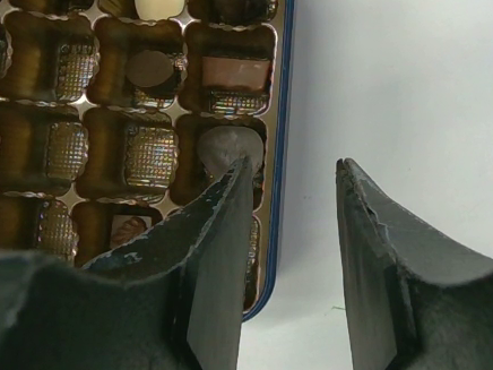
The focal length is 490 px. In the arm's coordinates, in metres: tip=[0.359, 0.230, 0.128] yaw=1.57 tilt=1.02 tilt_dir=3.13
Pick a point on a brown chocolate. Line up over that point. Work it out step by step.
Brown chocolate: pixel (232, 74)
Where the gripper would land: (290, 172)
Error right in the picture ~ -0.029 m
Error up in the picture ~ 0.049 m
Picture right, in the arm's axes = (cos(yaw), sin(yaw)) = (cos(1.57), sin(1.57)) = (0.001, 1.000)
Picture up, in the arm's axes = (-sin(yaw), cos(yaw)) = (-1.000, 0.001)
Move = error right * picture right + error up * picture up = -0.029 * (0.001, 1.000) + 0.049 * (-1.000, 0.001) = (-0.049, -0.029) m
Goal = tip + move = (0.359, 0.230) + (-0.049, -0.029) = (0.310, 0.201) m
Distance to move = sqrt((-0.049)**2 + (-0.029)**2) = 0.057 m
Lined up already (within 0.02 m)? 0.057 >= 0.02, so no
